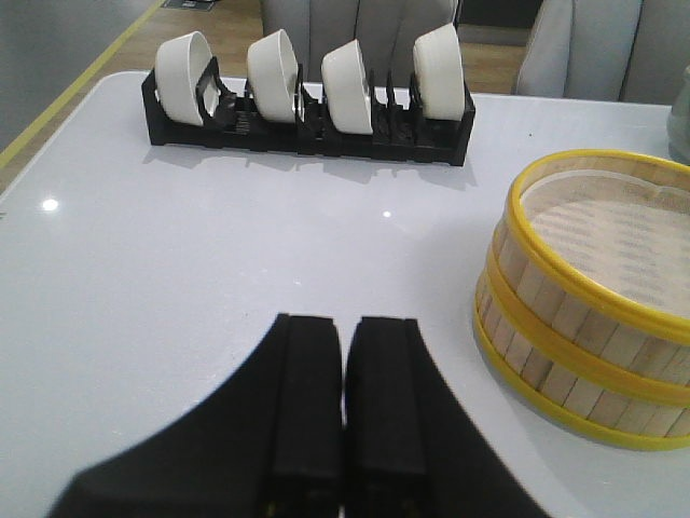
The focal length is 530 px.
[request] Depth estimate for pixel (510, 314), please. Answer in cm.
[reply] 40.3 cm
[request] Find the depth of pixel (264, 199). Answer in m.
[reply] 0.602 m
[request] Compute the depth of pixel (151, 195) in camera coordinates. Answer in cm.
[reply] 59.0 cm
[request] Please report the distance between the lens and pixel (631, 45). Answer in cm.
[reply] 99.6 cm
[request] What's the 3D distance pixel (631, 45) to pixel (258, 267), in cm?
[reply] 87.4 cm
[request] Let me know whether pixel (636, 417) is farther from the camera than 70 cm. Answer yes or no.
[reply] no
